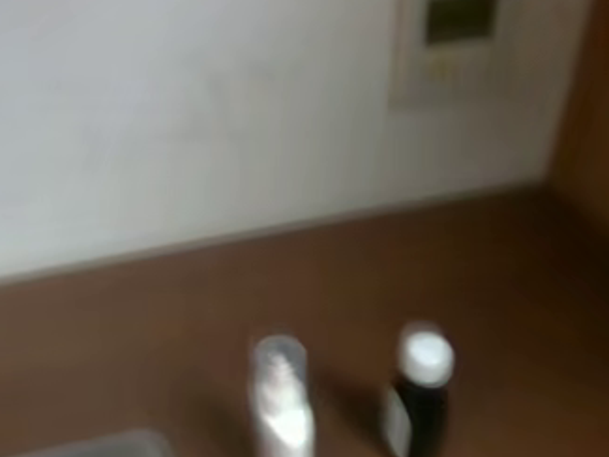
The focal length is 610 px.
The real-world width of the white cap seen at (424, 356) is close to 3.4 cm.
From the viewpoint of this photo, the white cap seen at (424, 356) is 40.2 cm away.
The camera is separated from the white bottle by 38.3 cm.
